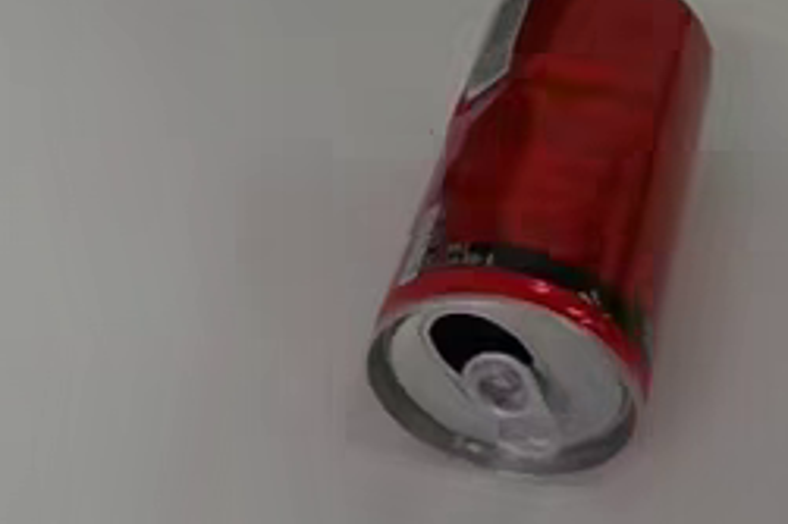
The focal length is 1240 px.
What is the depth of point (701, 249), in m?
0.278
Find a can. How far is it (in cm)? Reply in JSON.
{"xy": [547, 183], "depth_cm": 22.8}
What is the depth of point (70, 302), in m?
0.296
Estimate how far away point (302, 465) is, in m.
0.255
